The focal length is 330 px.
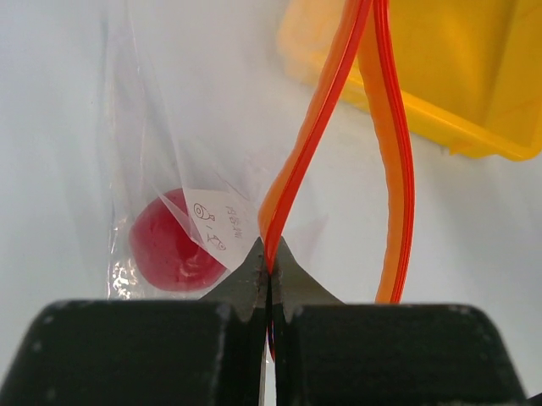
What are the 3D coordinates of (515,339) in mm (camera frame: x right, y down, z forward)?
(243, 135, 330)

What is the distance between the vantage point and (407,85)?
0.345 meters

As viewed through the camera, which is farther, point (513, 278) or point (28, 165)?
point (513, 278)

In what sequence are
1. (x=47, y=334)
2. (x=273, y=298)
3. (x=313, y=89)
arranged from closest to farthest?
(x=47, y=334), (x=273, y=298), (x=313, y=89)

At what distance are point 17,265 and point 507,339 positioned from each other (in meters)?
0.454

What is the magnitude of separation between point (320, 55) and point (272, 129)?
0.285 ft

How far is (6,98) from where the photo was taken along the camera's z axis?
0.276 m

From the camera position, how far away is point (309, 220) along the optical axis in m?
0.312

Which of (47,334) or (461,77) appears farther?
(461,77)

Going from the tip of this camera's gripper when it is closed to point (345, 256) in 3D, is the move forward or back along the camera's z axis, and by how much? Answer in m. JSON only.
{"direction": "forward", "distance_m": 0.163}

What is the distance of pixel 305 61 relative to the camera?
0.320 metres

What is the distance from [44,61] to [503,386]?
1.209 ft

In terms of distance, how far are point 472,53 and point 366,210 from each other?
0.723ft

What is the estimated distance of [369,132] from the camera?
1.095ft

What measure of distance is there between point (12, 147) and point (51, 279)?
115 millimetres

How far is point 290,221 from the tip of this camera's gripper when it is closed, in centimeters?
16.1

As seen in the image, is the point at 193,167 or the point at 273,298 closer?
the point at 273,298

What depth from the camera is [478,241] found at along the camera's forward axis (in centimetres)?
33.7

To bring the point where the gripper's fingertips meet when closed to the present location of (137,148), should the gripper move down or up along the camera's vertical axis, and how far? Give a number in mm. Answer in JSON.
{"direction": "up", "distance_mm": 69}

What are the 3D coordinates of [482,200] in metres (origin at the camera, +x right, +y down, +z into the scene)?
(0.218, -0.005, 0.343)

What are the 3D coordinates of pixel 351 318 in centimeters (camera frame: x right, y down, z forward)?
(0.8, 1.1, 3.3)

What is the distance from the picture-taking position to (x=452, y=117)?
28.7 centimetres

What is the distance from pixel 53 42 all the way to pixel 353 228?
0.320 m

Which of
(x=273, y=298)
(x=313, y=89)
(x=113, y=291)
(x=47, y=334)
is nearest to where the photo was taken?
(x=47, y=334)

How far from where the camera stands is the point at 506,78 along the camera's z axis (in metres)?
0.348

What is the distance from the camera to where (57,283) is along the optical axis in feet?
0.878

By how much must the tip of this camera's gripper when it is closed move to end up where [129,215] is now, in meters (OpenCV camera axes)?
(-0.123, -0.009, 0.136)
